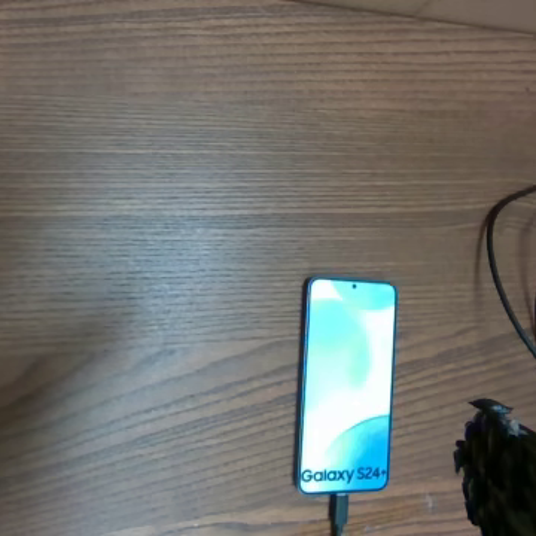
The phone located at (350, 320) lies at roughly 359 mm from the camera.
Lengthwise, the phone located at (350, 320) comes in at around 157 mm.
